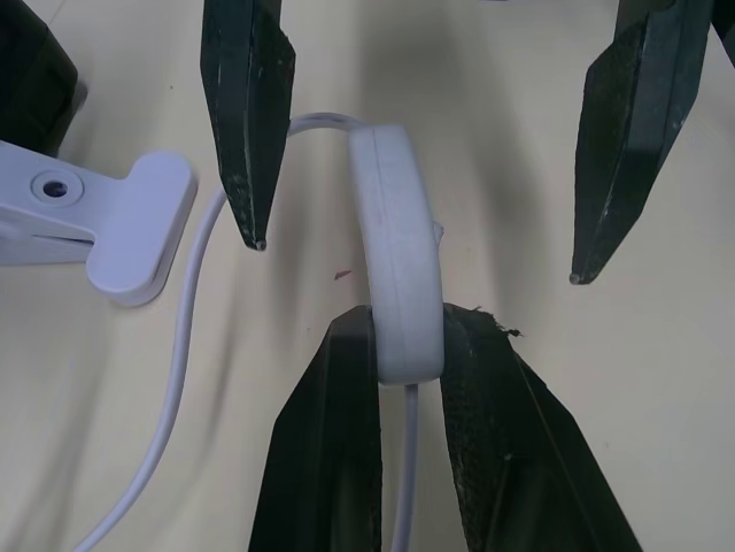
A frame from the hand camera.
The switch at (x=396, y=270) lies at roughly 8 centimetres from the camera.
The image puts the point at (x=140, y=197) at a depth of 18 centimetres.
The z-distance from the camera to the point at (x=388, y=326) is 8 centimetres.
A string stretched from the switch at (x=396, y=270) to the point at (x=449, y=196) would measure 11 centimetres.
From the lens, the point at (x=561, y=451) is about 6 centimetres away.
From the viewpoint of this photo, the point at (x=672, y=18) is 8 centimetres away.
